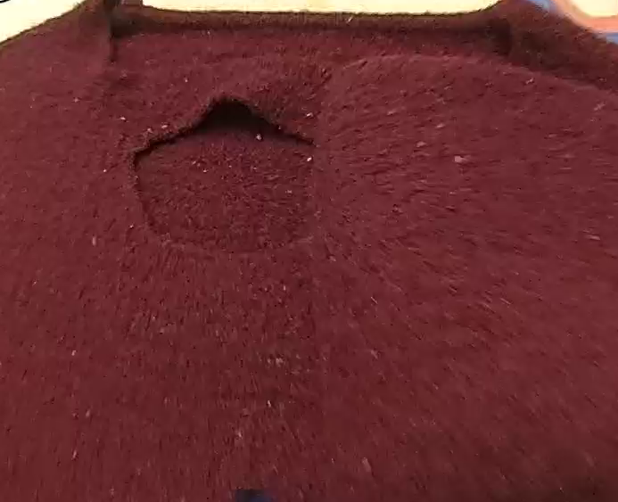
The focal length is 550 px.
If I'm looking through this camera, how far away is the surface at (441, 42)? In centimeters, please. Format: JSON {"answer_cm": 18.2}
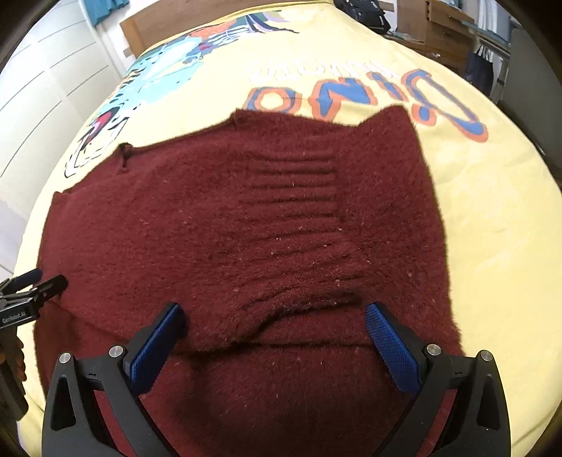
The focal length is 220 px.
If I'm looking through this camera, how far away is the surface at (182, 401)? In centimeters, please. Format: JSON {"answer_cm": 9.7}
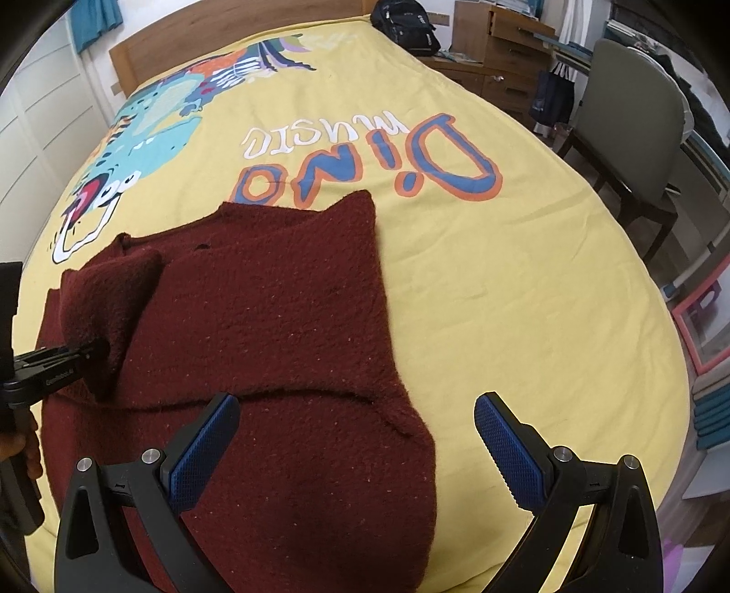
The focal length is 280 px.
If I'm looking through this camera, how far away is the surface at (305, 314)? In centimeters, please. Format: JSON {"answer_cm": 21.1}
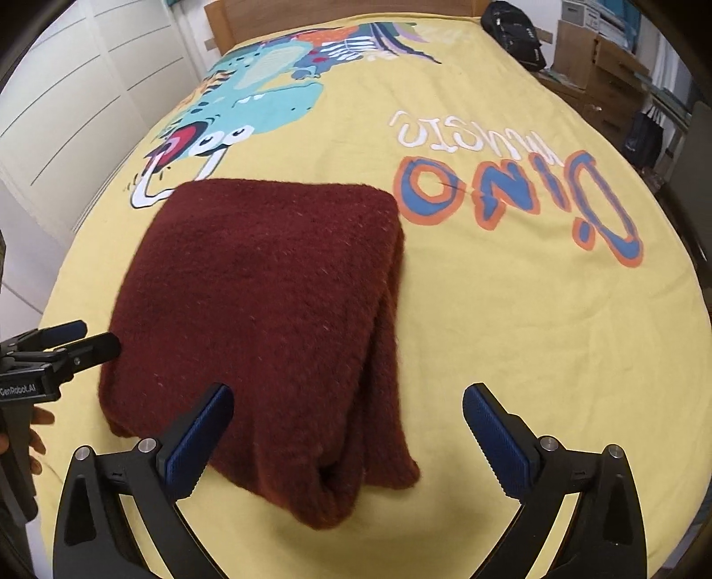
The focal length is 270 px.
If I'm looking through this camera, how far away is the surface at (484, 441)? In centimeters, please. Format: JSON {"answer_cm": 8.4}
